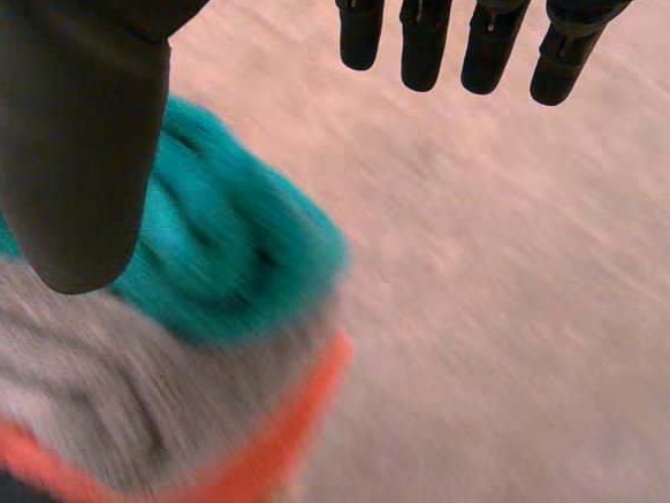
Find the depth of the surface at (627, 300). No need to be exact. Reply in plain English.
Approximately 712 millimeters.

From this vantage point, how far off is the surface at (383, 274)? No need to be exact. Reply in plain English.
It's 697 millimeters away.

Give the depth of the surface at (502, 292) relative to the camera. No need to be exact. Reply in plain English.
Depth: 708 millimeters.

